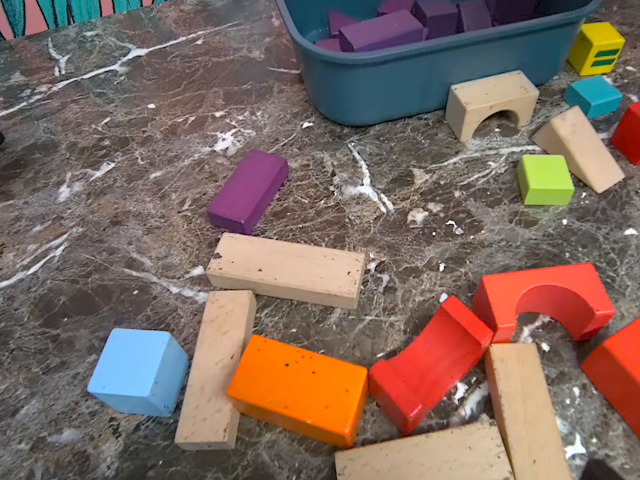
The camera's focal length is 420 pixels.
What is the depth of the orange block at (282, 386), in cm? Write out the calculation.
Real size: about 6.1 cm
Edge pixels: (235, 372), (363, 410)
Size in the image = sqrt((363 - 235)^2 + (410 - 372)^2) = 134 px
Depth = focal length * real size / size in the image = 420 * 6.1 / 134 = 19.1 cm
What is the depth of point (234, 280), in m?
0.241
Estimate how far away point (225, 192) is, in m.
0.277
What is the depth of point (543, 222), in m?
0.276
